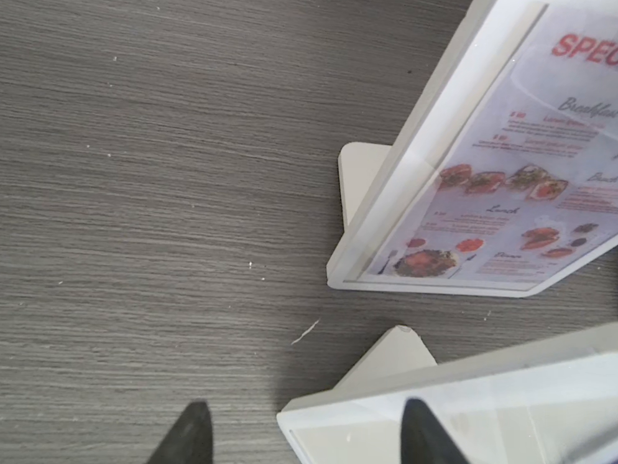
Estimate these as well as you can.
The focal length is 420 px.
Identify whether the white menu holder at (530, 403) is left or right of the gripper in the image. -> right
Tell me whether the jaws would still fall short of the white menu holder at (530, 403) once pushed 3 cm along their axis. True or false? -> False.
